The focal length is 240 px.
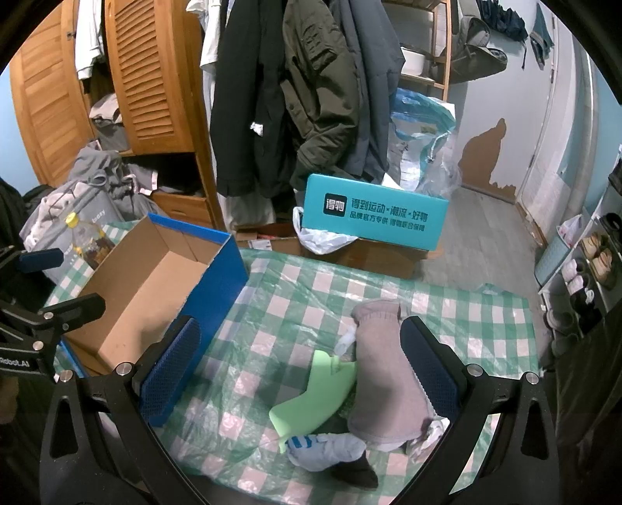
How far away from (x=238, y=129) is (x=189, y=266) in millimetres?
367

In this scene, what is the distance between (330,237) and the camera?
574 mm

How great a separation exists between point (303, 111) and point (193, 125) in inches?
15.22

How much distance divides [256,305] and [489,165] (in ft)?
5.594

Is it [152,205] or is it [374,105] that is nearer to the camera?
[374,105]

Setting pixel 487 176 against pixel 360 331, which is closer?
pixel 360 331

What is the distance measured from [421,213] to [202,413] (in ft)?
1.898

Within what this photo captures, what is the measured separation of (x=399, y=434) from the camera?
19.0 cm

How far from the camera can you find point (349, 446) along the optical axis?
0.192 metres

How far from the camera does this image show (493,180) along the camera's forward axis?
1.233m

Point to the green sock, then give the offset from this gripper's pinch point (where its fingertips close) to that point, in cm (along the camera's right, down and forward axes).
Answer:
(323, 392), offset (2.9, 15.9, 16.0)

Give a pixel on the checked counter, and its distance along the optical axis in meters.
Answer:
[296,307], 0.388 meters

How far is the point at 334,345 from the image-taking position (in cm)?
34.8

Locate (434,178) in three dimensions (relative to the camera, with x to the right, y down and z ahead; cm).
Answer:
(32.7, -17.7, 50.3)

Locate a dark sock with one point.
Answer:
(360, 472)

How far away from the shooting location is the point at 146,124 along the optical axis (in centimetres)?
67.3

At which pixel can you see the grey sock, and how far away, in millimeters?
(385, 373), 244 millimeters

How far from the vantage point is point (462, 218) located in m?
1.129

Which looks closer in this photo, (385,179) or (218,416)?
(218,416)

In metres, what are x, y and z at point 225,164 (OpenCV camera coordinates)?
(-0.207, -0.238, 0.607)

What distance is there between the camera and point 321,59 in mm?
381
